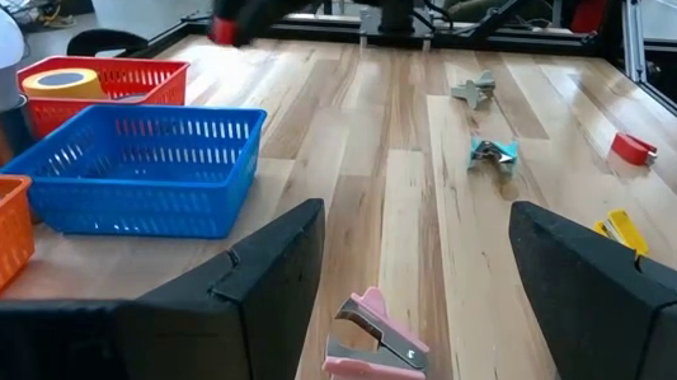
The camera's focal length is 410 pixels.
(1) In the wrist camera image, does the pink staple remover need to be moved right or left to be at the yellow tape roll?
Solution: left
(2) To bring the orange basket seen at (3, 226) to the pink staple remover, should the robot move it toward the left or the right side of the image?
Solution: right
(3) Quick question: up or down in the image to get the gripper away from the orange basket seen at (3, 226)?
Solution: up
(4) Which way in the image, up or down, should the robot move the yellow tape roll to put it at the orange basket seen at (3, 226)?
Solution: down
